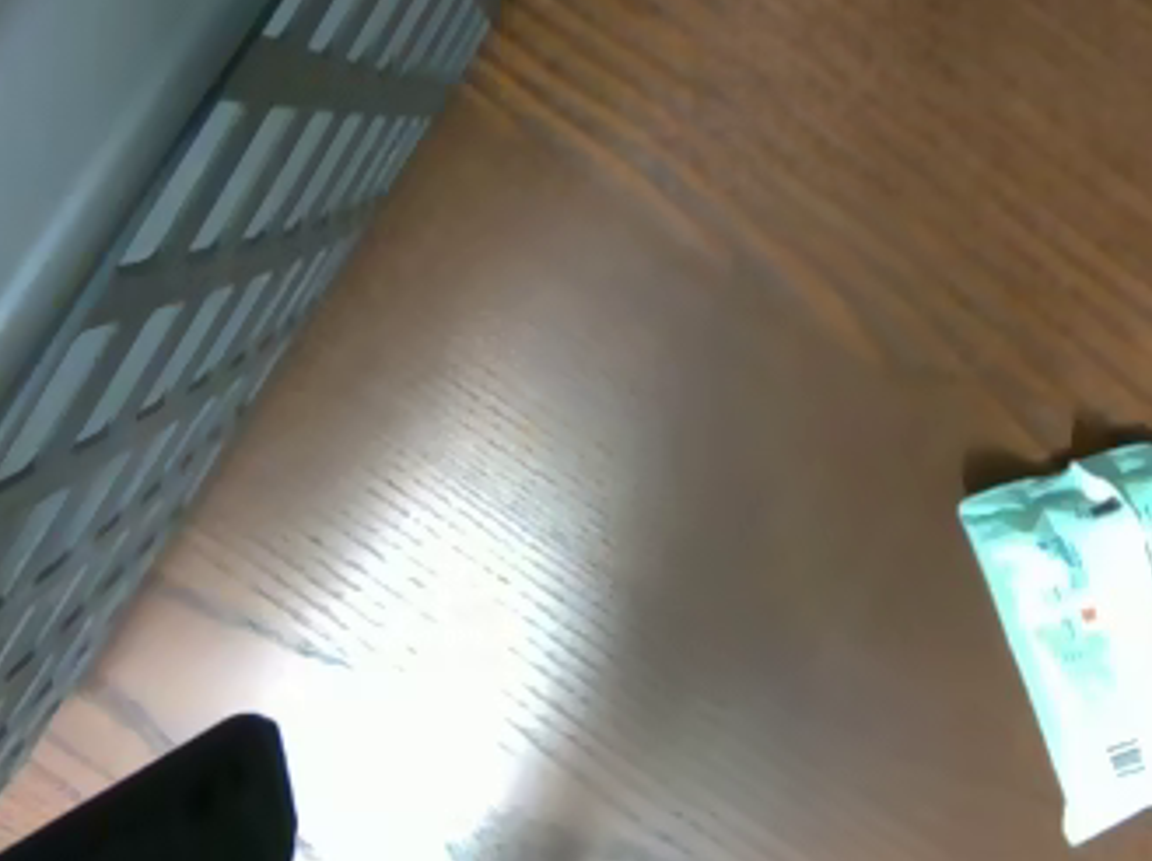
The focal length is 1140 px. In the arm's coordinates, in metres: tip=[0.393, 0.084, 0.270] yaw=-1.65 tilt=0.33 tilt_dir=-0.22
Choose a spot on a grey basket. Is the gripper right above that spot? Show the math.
Grey basket: at (22, 204)
Going straight down, the gripper lands at: (688, 367)
Gap right in the picture: about -0.068 m
Gap up in the picture: about 0.048 m
Picture right, in the arm's axes = (cos(yaw), sin(yaw)) = (cos(-1.65), sin(-1.65)) = (-0.079, -0.997)
Picture up, in the arm's axes = (-sin(yaw), cos(yaw)) = (0.997, -0.079)
Move = gap right * picture right + gap up * picture up = -0.068 * (-0.079, -0.997) + 0.048 * (0.997, -0.079) = (0.053, 0.064) m
Goal = tip + move = (0.393, 0.084) + (0.053, 0.064) = (0.446, 0.148) m
Length of the move = sqrt(0.053^2 + 0.064^2) = 0.083 m
Lined up (within 0.02 m)? 0.083 >= 0.02, so no
